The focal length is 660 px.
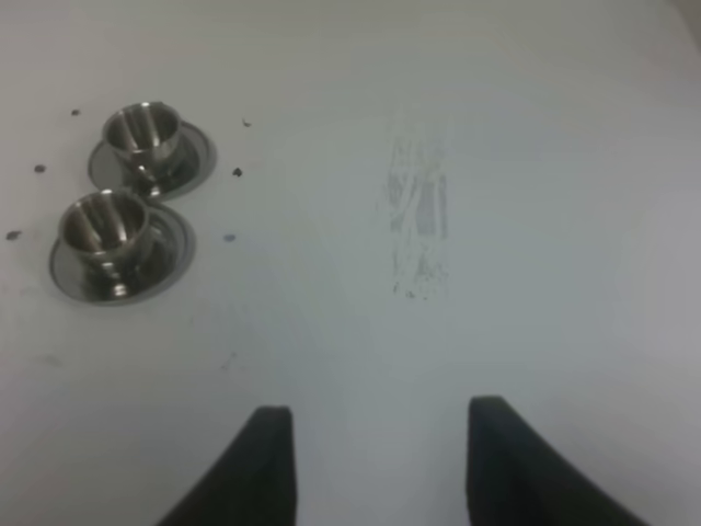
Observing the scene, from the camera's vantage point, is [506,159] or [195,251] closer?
[195,251]

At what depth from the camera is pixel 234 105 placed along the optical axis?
23.02 inches

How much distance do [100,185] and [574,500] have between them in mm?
494

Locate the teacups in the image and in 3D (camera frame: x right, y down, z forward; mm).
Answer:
[105,225], at (-168, -29, 460)

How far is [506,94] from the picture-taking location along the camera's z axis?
1.910ft

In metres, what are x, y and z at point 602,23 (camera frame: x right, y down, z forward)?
(0.248, -0.237, 0.649)

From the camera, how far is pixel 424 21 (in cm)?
66.3

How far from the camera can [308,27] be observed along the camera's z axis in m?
0.662

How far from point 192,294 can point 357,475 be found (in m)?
0.170

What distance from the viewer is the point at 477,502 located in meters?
0.113

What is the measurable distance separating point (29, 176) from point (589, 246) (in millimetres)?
433

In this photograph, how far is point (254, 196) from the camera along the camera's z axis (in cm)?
51.1

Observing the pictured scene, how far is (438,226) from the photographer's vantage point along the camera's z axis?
0.486 metres

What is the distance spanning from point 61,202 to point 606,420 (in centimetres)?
41.4

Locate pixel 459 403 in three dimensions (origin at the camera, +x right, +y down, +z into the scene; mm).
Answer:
(66, 81, 394)

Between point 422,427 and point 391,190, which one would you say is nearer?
point 422,427

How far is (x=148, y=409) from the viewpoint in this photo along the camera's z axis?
1.306 ft

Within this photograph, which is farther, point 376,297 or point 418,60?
point 418,60
